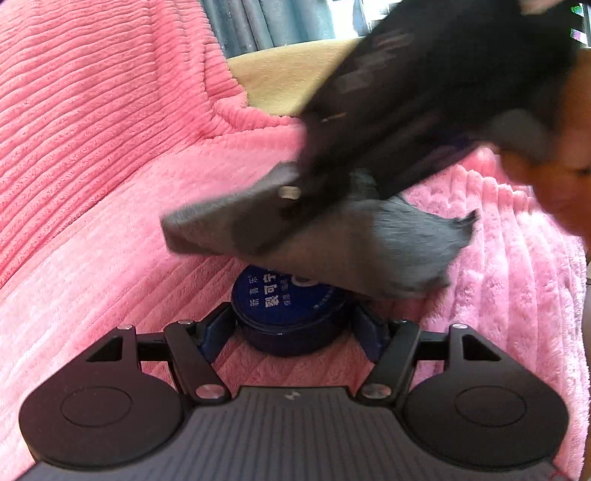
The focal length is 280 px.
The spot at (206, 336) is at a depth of ten centimetres.
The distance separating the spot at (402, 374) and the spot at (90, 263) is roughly twenty-eight centimetres.
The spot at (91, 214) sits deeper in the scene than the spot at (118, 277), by ten centimetres.
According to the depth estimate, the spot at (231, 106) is forty-four centimetres from the camera.
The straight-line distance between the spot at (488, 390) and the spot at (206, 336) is ten centimetres.
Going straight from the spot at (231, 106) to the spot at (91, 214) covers twenty-nine centimetres.
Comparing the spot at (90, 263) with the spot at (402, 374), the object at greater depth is the spot at (90, 263).
